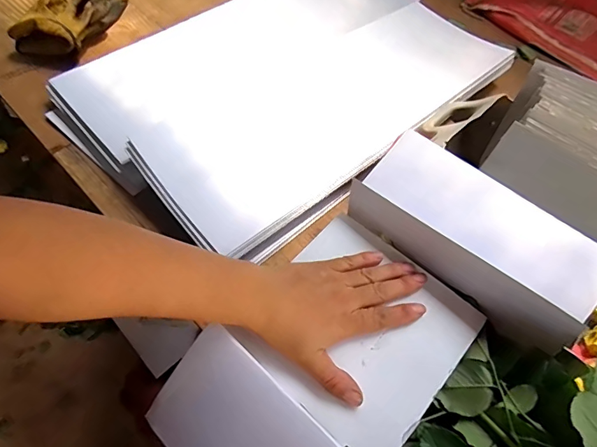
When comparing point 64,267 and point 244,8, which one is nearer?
point 64,267

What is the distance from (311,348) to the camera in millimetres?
321

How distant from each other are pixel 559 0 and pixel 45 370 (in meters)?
1.619

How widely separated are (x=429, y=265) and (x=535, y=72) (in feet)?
1.060

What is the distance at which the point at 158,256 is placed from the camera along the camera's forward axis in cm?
27.6

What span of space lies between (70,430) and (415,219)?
121.7cm

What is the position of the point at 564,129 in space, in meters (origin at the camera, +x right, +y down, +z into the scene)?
(0.286, -0.102, 0.470)

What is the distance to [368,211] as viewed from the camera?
1.332 feet

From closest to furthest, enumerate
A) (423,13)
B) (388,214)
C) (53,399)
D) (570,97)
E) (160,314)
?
(160,314), (388,214), (570,97), (423,13), (53,399)

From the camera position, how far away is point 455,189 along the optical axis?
38.3 centimetres

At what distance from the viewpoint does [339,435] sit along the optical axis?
30.8 cm

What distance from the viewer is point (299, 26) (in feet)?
2.363

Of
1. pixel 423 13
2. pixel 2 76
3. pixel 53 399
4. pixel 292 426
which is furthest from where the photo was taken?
pixel 53 399

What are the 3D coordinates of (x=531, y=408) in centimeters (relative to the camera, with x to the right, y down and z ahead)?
(17.4, 13.8, 32.8)

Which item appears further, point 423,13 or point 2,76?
point 423,13

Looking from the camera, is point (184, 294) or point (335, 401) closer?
point (184, 294)

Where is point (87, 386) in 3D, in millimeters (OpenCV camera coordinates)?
(-612, 473, 1233)

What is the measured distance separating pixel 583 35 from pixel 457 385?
2.667ft

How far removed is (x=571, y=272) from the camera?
1.137 ft

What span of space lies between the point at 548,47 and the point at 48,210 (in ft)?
2.938

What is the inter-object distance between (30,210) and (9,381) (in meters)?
1.305

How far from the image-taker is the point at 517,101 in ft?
1.837

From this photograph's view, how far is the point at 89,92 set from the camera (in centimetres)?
62.9
